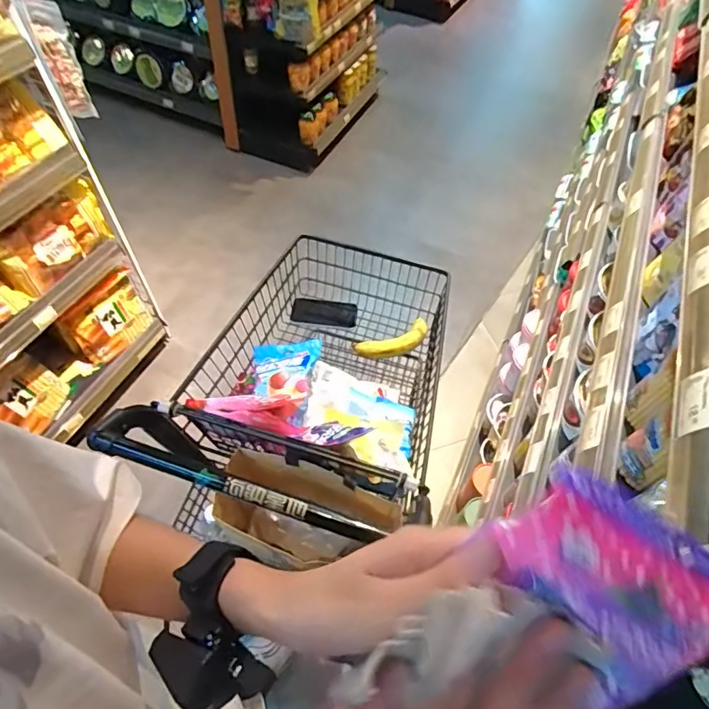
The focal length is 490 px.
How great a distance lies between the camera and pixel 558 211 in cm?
215.3

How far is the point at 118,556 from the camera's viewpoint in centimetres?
35.0

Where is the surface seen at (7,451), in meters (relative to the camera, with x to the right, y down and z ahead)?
(-0.205, 0.057, 0.288)

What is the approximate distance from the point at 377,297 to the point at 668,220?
1.970 ft

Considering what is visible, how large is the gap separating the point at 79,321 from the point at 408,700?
1639mm

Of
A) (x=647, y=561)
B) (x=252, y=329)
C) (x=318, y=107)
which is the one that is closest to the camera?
(x=647, y=561)

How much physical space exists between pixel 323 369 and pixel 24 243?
901mm

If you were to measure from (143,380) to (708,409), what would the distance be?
198.8 cm

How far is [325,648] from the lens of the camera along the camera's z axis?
0.263 metres

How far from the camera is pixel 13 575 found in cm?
25.3

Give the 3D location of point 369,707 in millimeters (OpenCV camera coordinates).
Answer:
(7, 178, 246)

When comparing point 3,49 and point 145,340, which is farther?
point 145,340

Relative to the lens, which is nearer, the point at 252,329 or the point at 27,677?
the point at 27,677

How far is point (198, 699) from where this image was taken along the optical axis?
28.3cm

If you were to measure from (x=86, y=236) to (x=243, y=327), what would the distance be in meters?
0.792

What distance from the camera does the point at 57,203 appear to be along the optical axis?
52.49 inches

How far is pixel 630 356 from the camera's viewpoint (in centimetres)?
68.3

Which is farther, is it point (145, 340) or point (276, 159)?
point (276, 159)

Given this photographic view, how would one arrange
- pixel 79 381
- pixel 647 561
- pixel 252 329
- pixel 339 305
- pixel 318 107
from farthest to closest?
pixel 318 107 → pixel 79 381 → pixel 339 305 → pixel 252 329 → pixel 647 561

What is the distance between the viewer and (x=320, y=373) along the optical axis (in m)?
1.065

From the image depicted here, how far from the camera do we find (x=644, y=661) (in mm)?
236

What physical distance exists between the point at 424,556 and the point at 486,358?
1.812 m

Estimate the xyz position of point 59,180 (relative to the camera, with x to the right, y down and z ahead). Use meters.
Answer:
(-0.788, -0.464, 1.302)
